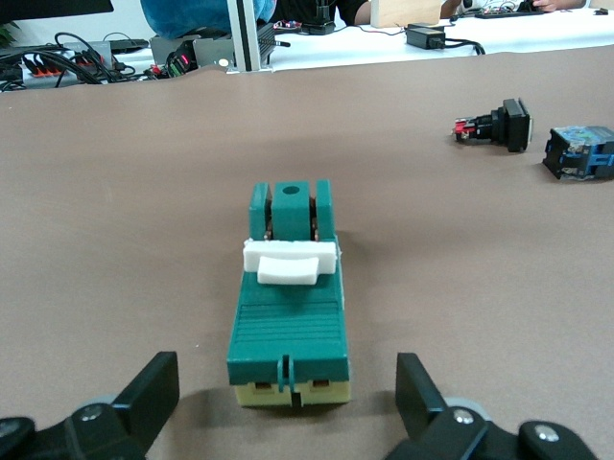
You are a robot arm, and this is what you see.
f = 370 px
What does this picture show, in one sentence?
A robot gripper's view of a green and white plastic component on a brown surface, with two smaller dark parts nearby and a cluttered workbench behind.
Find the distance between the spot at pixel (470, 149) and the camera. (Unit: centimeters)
About 33.4 centimetres
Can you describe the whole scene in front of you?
A green device with a white latch and a pale yellow base stands on a brown surface, between the two black fingers of my gripper. Two small dark components lie off to the right. Behind them is a white work surface with cables and electronic equipment, and part of a person is visible.
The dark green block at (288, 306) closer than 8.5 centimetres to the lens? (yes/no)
No
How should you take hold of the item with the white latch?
Grip it gently by its sides.
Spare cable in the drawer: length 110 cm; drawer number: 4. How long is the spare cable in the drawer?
110 cm
